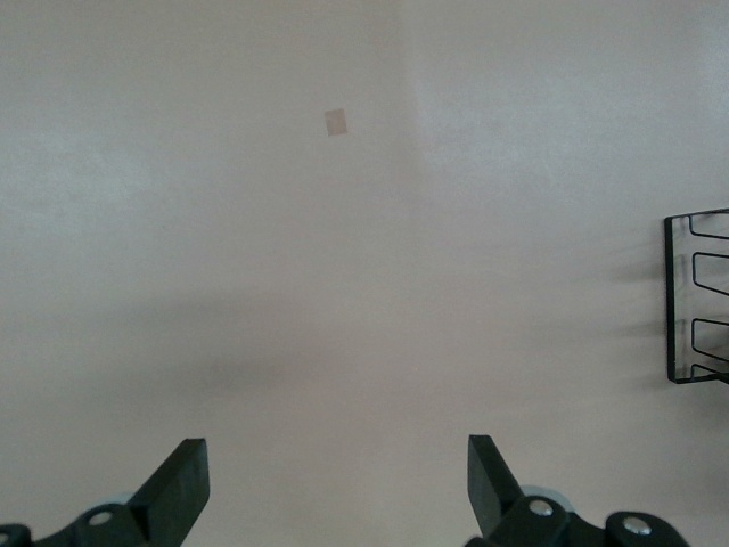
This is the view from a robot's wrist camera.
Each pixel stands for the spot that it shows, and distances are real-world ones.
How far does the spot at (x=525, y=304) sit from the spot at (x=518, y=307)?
0.009 m

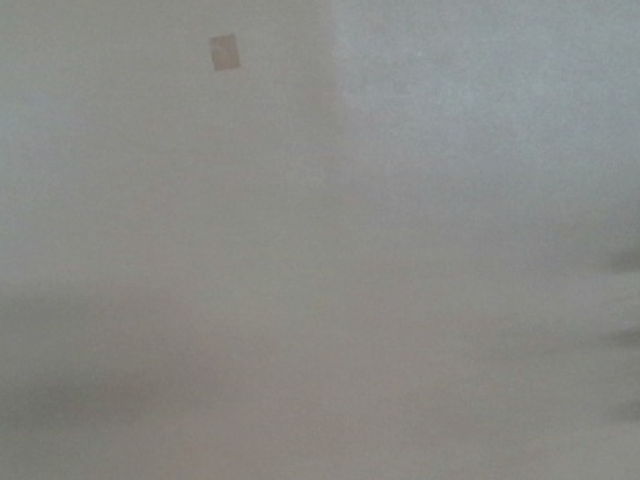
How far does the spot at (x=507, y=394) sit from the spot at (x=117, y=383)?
0.383 m

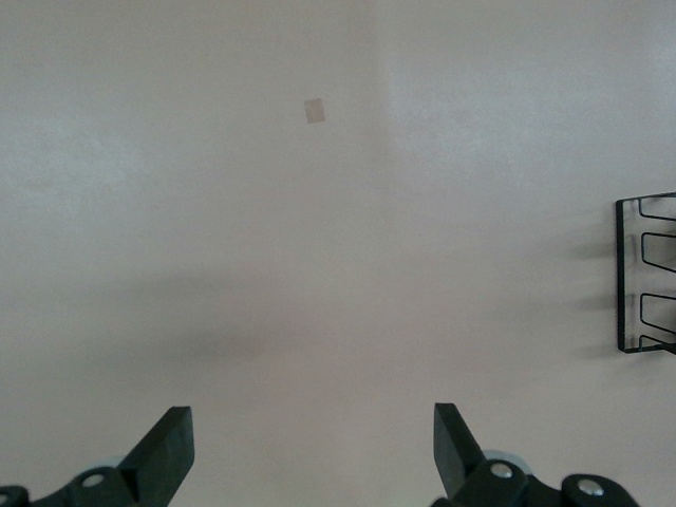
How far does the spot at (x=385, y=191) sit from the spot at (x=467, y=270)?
0.163 m

